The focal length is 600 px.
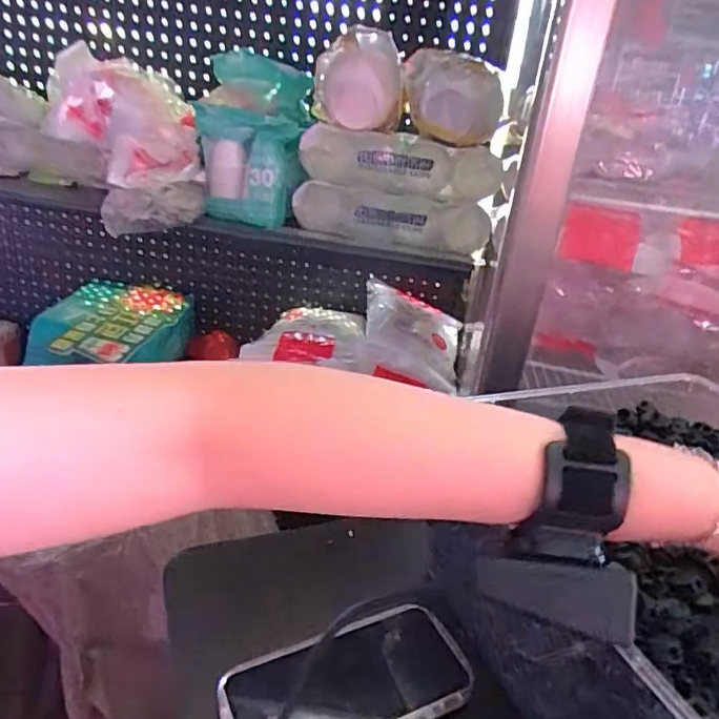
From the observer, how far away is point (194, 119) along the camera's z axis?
914 millimetres

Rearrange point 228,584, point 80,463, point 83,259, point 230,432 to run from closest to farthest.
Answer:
point 80,463, point 230,432, point 228,584, point 83,259

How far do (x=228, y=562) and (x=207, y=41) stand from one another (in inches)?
35.69

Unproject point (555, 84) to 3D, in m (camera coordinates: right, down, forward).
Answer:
(0.188, -0.264, 0.578)

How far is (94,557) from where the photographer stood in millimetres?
613

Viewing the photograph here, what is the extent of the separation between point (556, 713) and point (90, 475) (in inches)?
11.89

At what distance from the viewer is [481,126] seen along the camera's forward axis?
83.2 centimetres

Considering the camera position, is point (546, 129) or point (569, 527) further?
point (546, 129)

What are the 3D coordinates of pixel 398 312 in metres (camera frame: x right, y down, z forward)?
(0.072, -0.085, 1.092)

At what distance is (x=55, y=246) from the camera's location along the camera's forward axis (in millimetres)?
1226

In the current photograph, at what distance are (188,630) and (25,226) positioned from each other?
998mm

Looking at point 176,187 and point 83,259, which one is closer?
point 176,187

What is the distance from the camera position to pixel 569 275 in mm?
856

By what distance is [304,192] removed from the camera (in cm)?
88.2

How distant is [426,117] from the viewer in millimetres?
843

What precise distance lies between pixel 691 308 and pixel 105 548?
2.614ft

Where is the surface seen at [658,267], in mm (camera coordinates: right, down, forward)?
(406, -125, 817)

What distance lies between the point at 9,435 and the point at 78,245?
3.653 ft

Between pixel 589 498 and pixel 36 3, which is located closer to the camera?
pixel 589 498

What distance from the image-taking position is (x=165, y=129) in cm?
99.1

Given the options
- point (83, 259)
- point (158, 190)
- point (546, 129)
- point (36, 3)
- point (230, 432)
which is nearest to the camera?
point (230, 432)

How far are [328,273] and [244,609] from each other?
744 mm

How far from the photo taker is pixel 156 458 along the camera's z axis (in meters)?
0.244
